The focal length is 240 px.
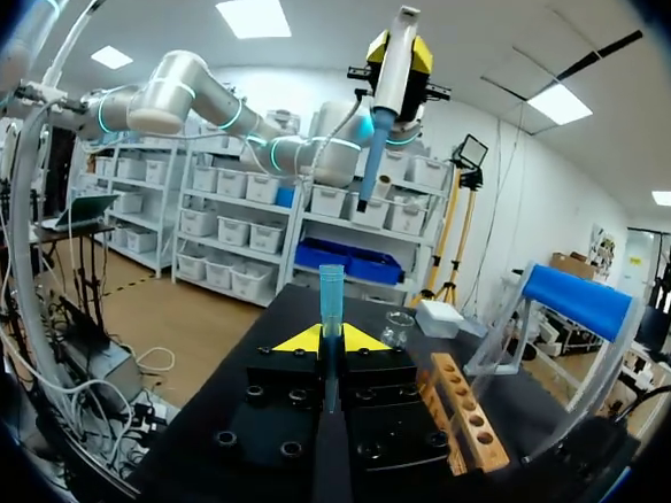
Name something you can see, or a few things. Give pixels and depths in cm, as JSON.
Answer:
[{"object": "slim bluish test tube", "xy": [331, 303], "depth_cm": 10.7}]

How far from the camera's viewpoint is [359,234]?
8.027 ft

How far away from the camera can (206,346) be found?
1367 mm

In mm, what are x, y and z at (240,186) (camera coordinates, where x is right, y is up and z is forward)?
(-809, 548, 1907)

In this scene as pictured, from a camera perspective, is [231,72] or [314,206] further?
[231,72]

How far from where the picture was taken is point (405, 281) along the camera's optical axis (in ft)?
6.693

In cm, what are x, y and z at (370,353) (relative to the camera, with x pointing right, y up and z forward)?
(1.4, -4.0, 8.9)

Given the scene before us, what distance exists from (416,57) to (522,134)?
10.790 feet

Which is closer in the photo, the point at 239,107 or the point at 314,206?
the point at 239,107

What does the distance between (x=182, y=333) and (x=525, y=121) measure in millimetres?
4010

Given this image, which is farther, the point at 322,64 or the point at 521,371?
the point at 322,64

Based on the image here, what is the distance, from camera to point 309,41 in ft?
5.559

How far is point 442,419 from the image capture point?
0.225 meters

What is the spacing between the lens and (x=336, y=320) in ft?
0.353

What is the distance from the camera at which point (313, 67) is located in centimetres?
216.7

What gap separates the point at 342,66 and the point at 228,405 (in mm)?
2871

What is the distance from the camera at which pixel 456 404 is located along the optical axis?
8.99 inches

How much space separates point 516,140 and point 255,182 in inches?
119.29
